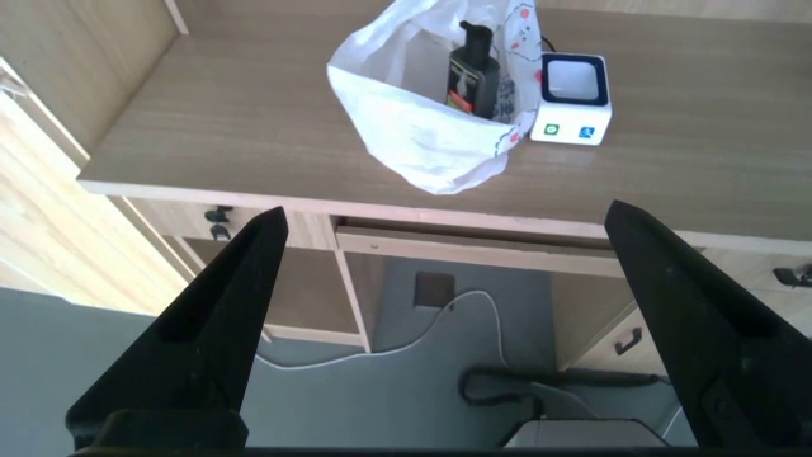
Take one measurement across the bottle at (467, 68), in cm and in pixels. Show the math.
True size: about 6.2 cm
Endpoints: (449, 66), (497, 72)
Size in the image = sqrt((497 - 449)^2 + (72 - 66)^2) = 48 px
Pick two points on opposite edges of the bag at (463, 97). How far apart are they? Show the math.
True size: about 24.2 cm
Endpoints: (338, 97), (539, 97)
Size in the image = 539 - 338 = 201 px
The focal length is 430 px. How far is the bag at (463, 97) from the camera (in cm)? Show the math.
Depth = focal length * true size / size in the image = 430 * 24.2 / 201 = 51.8 cm
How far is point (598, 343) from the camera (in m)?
0.853
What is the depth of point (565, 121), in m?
0.539
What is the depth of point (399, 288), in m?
1.228
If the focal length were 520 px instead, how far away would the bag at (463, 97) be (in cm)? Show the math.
Depth = focal length * true size / size in the image = 520 * 24.2 / 201 = 62.6 cm
